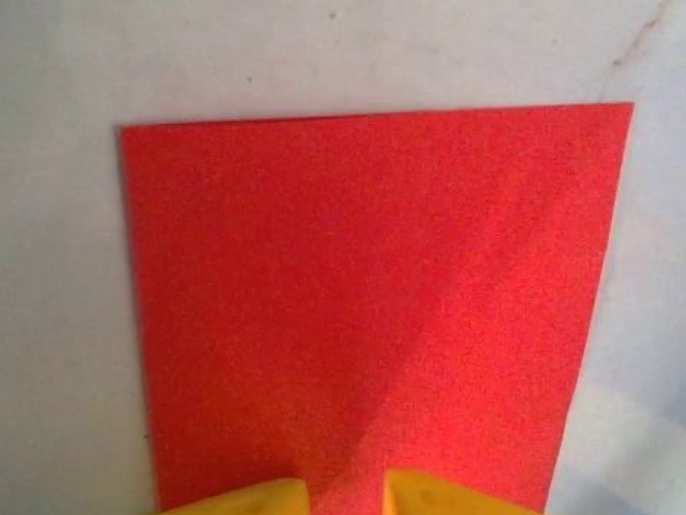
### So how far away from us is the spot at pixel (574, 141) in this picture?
It's 4.0 inches away.

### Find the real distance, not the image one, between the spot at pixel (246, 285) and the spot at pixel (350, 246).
Straight line: 0.6 inches.

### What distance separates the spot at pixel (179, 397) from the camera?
Around 2.7 inches.

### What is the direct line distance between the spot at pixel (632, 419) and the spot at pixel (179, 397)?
Roughly 5.5 inches in a straight line.

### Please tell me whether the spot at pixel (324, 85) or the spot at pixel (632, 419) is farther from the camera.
The spot at pixel (632, 419) is farther.

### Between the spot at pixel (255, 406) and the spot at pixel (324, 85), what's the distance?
1.7 inches

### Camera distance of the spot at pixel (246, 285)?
2.8 inches, roughly.

